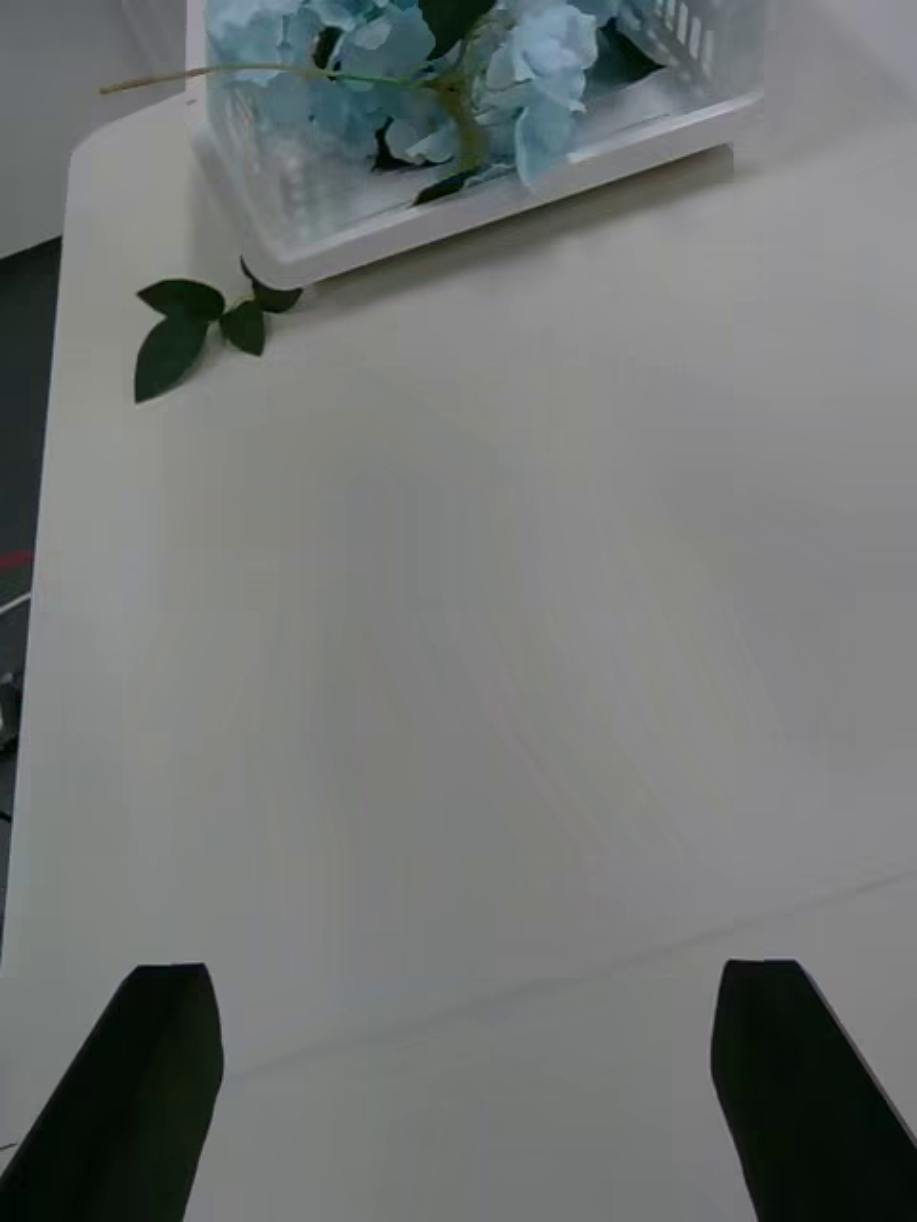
What does the green leaf at 167,354 measure across?
A. 1.4 inches
B. 0.3 inches
C. 0.7 inches
D. 3.1 inches
A
What distance is the green leaf at 167,354 from the camera at?
A. 43.0 inches
B. 20.6 inches
B
